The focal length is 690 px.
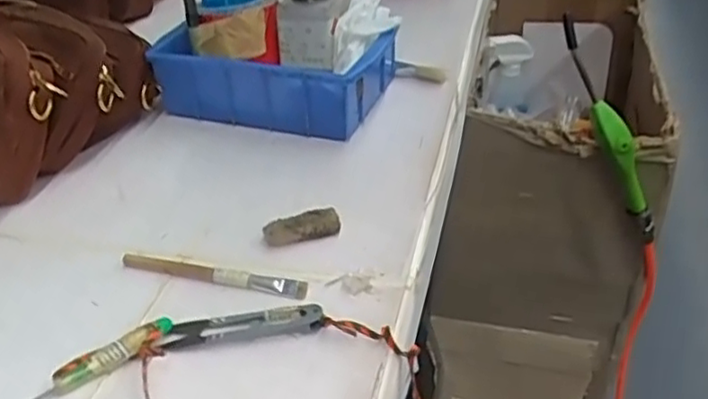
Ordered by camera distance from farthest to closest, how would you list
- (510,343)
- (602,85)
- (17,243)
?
(602,85)
(510,343)
(17,243)

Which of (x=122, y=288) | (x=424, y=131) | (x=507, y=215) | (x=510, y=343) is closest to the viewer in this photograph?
(x=122, y=288)

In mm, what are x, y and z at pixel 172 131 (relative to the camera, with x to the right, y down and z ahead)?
(-165, -62, 630)

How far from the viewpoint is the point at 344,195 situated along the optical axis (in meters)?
0.521

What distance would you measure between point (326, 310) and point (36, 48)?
0.350 metres

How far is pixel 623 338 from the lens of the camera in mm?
876

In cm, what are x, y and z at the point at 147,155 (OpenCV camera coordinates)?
(-17.6, -3.7, 59.1)

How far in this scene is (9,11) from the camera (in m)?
0.625

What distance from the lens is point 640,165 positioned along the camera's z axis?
707mm

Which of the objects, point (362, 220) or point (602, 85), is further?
point (602, 85)

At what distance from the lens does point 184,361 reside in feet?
1.291

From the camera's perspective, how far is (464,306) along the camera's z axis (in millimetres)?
907

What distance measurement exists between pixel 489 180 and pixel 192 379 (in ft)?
1.557

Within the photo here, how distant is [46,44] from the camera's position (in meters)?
0.584

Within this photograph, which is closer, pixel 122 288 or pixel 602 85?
pixel 122 288

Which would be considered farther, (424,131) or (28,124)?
(424,131)

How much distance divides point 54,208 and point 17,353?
0.151 metres

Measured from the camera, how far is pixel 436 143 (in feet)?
1.862

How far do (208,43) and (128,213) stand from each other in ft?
0.587

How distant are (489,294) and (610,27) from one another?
0.473 meters

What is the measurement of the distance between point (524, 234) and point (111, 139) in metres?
0.464

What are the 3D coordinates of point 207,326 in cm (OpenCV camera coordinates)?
(-8.9, 7.7, 42.0)

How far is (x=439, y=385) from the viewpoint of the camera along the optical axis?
37.08 inches
